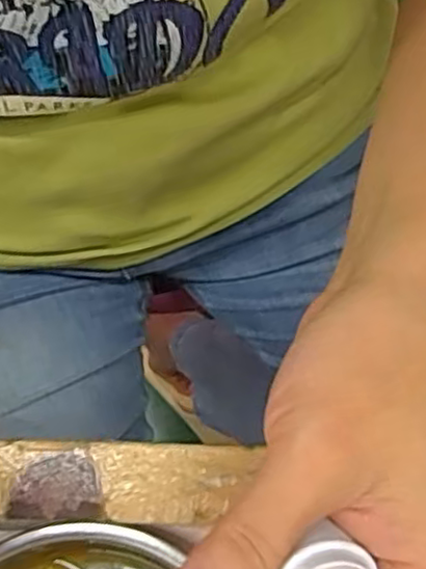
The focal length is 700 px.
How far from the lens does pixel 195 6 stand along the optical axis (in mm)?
239

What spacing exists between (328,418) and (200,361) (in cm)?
56.3

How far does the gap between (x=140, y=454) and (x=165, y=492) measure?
1.7 cm

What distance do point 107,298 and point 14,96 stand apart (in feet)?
0.597

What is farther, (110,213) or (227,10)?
(110,213)

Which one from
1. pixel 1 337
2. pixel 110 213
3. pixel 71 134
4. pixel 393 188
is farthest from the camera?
pixel 1 337

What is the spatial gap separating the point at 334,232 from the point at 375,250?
0.215 m

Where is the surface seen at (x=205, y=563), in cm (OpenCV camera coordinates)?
(-0.2, 7.0, 17.2)

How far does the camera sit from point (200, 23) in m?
0.247

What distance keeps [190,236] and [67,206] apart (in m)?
0.078

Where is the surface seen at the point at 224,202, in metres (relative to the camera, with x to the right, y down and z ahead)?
(0.007, -0.043, 0.377)

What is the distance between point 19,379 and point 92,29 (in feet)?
0.690

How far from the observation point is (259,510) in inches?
6.65

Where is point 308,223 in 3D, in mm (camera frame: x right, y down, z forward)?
(57, -36, 420)

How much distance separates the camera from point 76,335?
41.6cm

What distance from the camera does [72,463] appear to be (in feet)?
0.836

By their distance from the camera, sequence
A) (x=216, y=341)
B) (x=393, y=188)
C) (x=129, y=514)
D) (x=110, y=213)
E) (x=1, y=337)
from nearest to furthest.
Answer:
(x=393, y=188) < (x=129, y=514) < (x=110, y=213) < (x=1, y=337) < (x=216, y=341)

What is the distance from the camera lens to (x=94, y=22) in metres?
0.243

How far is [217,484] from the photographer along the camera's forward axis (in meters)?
0.249

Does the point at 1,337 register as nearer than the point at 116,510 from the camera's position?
No

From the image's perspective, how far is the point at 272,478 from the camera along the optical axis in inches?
6.66

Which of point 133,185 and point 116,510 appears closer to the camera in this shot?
point 116,510

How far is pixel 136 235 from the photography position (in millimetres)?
369
